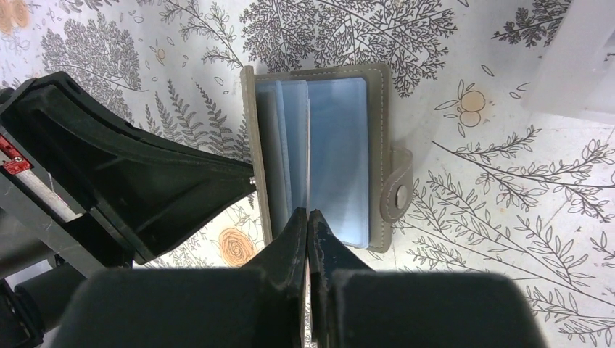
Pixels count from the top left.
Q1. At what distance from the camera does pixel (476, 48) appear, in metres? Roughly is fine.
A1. 0.14

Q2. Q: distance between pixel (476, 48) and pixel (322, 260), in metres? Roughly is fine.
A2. 0.12

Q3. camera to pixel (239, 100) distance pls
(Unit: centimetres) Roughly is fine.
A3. 21

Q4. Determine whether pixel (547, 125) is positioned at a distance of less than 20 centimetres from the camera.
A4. Yes

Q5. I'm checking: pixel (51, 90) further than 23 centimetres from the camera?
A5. No

